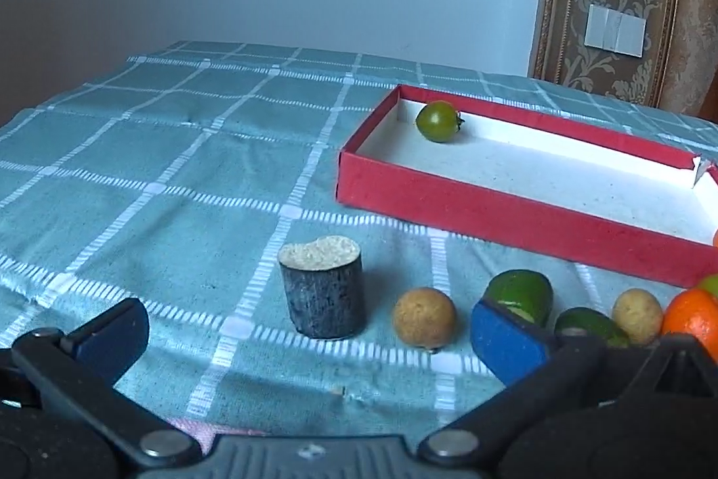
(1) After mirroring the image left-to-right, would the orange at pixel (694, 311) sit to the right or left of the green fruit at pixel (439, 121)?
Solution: left
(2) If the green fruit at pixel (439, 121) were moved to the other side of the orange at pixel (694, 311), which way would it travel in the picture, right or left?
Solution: right
